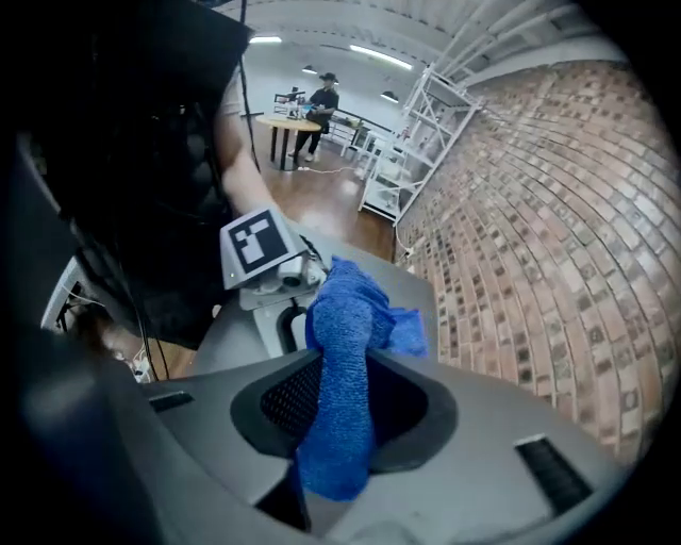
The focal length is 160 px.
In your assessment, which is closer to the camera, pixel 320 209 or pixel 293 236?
pixel 293 236

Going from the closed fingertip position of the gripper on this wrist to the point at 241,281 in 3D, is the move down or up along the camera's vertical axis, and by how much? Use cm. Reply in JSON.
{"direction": "up", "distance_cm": 4.1}

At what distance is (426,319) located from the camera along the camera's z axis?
25.27 inches

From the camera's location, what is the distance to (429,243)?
1255 mm

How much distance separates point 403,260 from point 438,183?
93.5 centimetres

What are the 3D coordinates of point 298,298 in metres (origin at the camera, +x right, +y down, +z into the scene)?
(-0.047, 0.032, 0.172)

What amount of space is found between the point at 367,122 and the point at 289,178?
120.79 inches

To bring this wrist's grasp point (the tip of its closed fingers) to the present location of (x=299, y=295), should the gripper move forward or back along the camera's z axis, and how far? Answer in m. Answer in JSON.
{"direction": "forward", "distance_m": 0.066}

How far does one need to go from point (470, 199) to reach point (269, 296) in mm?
1323

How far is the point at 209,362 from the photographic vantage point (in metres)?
0.33

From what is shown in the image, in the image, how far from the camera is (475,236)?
761 mm

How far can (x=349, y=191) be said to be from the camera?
103.94 inches

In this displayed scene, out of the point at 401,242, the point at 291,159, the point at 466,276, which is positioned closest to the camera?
the point at 466,276

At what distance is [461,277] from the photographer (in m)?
0.77

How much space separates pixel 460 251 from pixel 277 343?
1076 mm

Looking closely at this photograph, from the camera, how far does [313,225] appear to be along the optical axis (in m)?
1.92

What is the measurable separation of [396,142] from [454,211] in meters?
1.35

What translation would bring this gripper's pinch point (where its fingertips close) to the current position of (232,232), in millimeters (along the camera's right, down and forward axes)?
(-107, -91, 40)

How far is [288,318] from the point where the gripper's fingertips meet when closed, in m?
0.09

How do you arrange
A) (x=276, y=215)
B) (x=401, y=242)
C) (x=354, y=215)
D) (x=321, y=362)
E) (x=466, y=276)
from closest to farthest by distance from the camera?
(x=321, y=362)
(x=276, y=215)
(x=466, y=276)
(x=401, y=242)
(x=354, y=215)

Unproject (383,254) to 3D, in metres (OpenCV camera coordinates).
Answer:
(0.542, -0.183, 1.998)

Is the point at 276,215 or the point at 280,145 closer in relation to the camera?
the point at 276,215

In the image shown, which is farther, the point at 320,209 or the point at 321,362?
the point at 320,209

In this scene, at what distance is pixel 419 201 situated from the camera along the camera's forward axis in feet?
5.93

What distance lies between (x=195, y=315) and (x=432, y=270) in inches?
50.09

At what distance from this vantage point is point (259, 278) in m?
0.16

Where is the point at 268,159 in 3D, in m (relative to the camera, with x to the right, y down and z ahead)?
(-1.361, -2.071, 2.508)
